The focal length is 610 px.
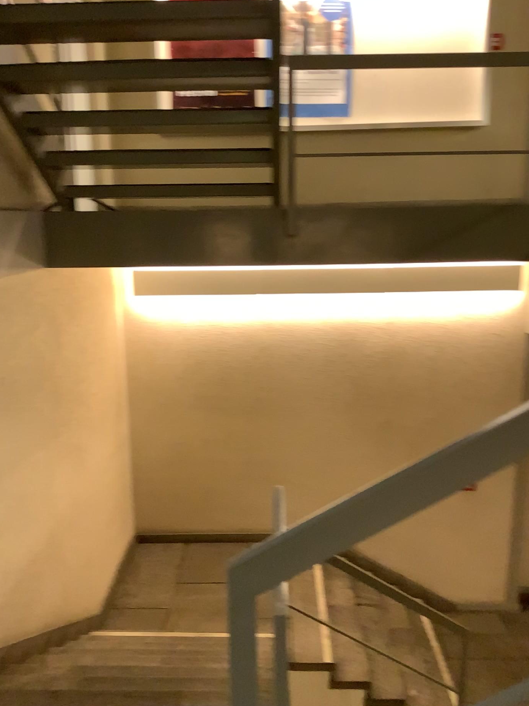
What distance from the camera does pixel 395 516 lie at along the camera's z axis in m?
1.12

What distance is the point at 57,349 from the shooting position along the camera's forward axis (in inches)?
160

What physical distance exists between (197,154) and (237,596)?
287cm

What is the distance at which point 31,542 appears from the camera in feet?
12.3

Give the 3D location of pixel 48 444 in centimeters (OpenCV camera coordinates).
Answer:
(-142, 60, 402)

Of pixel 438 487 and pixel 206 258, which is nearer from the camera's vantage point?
pixel 438 487

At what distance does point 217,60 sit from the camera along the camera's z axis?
2.88 meters

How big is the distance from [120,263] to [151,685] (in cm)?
238

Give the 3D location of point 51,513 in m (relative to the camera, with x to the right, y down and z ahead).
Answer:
(-1.40, 1.05, 4.00)

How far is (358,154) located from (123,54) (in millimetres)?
1542

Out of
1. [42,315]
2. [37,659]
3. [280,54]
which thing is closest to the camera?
[280,54]

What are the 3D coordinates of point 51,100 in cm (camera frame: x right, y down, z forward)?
(-109, -129, 310)

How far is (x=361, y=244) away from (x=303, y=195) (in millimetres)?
485

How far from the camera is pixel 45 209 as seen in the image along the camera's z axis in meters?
3.95

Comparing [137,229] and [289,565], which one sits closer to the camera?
[289,565]

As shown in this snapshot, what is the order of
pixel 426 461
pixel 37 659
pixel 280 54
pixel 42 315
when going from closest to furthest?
pixel 426 461
pixel 280 54
pixel 37 659
pixel 42 315

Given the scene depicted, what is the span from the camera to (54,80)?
2926mm

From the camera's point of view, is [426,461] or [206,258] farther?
[206,258]

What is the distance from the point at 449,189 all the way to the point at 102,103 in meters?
2.11

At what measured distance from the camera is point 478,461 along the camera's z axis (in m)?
1.11

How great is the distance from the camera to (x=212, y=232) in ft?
13.0

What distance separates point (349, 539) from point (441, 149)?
3.18 m

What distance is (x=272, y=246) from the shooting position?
3.96 meters
